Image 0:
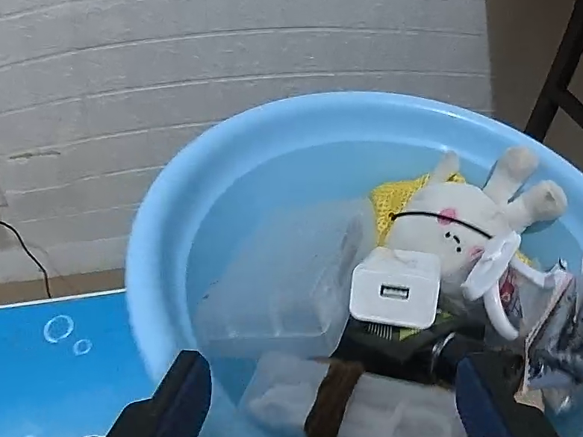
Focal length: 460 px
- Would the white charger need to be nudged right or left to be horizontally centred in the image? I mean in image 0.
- left
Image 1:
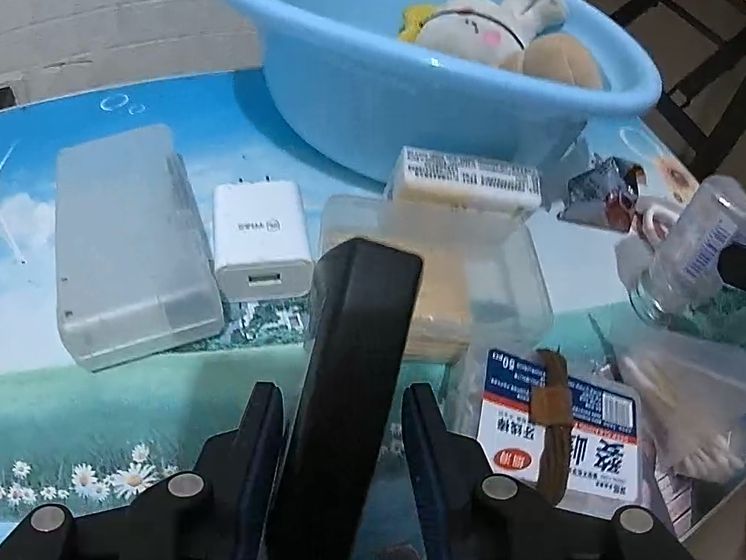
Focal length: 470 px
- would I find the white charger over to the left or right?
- left
